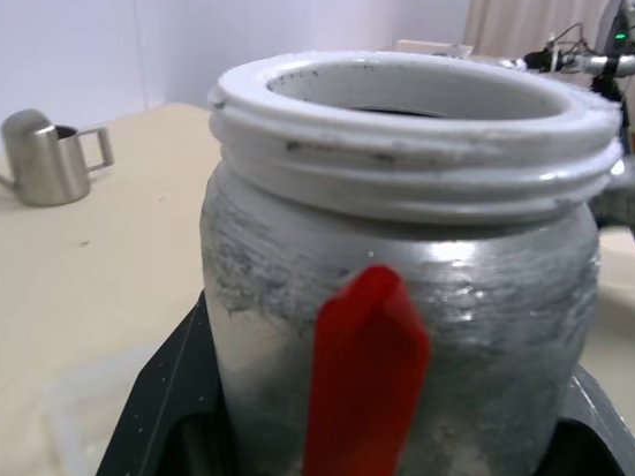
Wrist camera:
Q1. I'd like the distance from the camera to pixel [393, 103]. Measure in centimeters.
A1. 7.1

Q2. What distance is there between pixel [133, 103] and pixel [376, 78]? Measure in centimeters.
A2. 79.5

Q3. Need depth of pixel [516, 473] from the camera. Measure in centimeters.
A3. 5.9

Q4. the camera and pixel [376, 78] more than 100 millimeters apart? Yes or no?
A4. no

